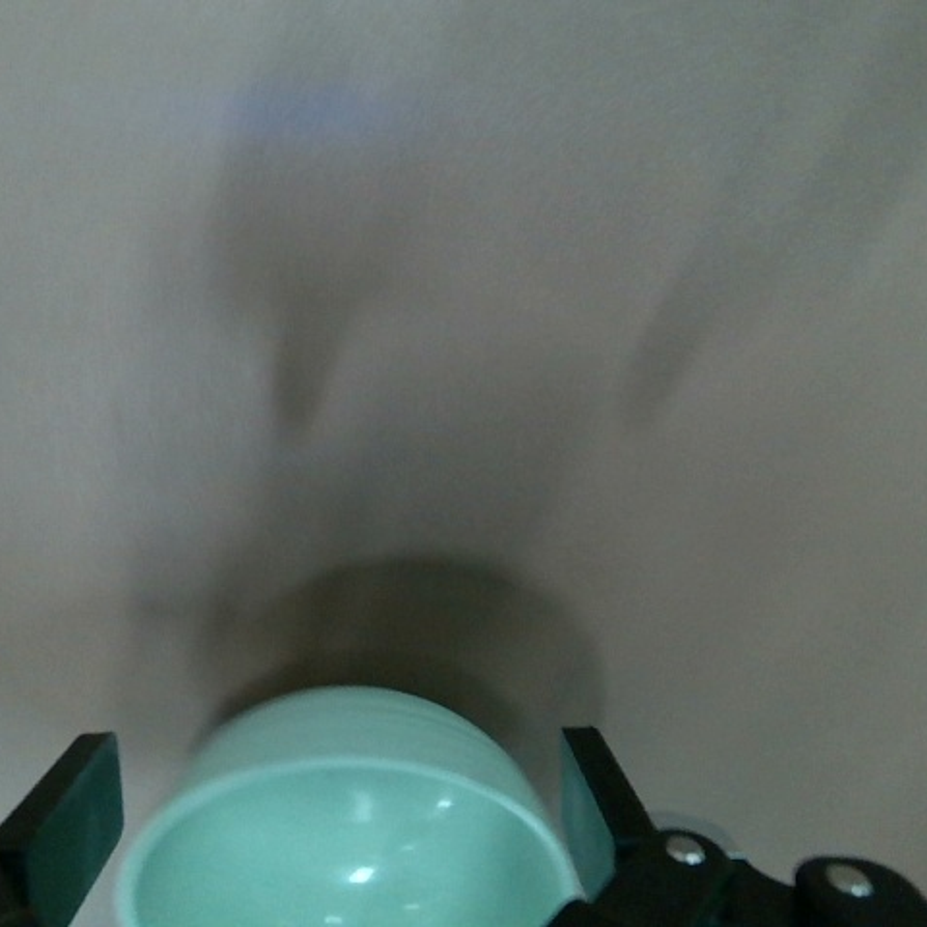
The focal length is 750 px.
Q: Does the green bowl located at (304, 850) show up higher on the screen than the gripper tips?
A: No.
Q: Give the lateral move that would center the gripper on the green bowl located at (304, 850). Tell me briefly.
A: 1.7cm to the left, more or less.
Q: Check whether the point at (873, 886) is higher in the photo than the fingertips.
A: No.
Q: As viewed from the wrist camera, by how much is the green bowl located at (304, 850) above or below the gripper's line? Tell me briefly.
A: Just 7.2cm down.
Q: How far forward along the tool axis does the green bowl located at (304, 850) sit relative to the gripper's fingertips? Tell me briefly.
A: About 6.7cm, forward only.
